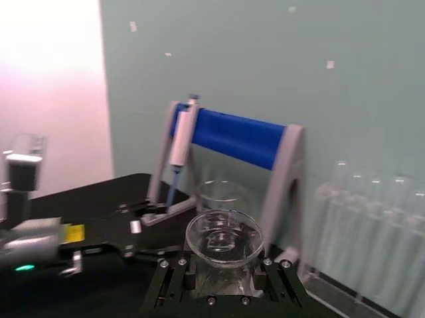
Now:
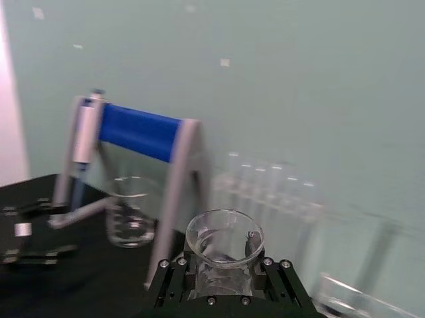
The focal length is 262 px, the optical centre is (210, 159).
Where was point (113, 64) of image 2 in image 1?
[203, 70]
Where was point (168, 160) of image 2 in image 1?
[270, 167]
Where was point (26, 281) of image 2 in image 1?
[128, 273]
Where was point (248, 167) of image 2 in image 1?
[359, 178]
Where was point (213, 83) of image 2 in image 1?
[315, 87]
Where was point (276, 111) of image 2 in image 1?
[394, 117]
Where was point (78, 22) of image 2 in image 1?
[170, 31]
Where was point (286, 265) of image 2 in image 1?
on the gripper
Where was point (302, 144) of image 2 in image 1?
out of view
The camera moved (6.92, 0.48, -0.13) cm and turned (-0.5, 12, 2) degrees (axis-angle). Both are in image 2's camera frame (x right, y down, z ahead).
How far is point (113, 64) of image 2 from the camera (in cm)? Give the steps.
Same point in image 1: (203, 70)
Lens distortion: small
Without the rotation = (203, 70) rotated by (0.5, -12, -2) degrees = (144, 66)
Parallax in x = 144 − 113 = 31 px
Pixels from centre = 144 − 210 = -66 px
Depth = (focal length × move right − pixels from centre × move ahead) / parallax = (262 × 6.92 − (-66) × (-0.13)) / 31 = (1813.04 − 8.58) / 31 = 1804.46 / 31 = 58.2 cm
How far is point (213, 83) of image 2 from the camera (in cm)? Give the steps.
Same point in image 1: (315, 87)
Lens distortion: small
Without the rotation = (315, 87) rotated by (0.5, -12, -2) degrees = (253, 86)
Parallax in x = 253 − 213 = 40 px
Pixels from centre = 253 − 210 = 43 px
Depth = (focal length × move right − pixels from centre × move ahead) / parallax = (262 × 6.92 − 43 × (-0.13)) / 40 = (1813.04 − (-5.59)) / 40 = 1818.63 / 40 = 45.5 cm
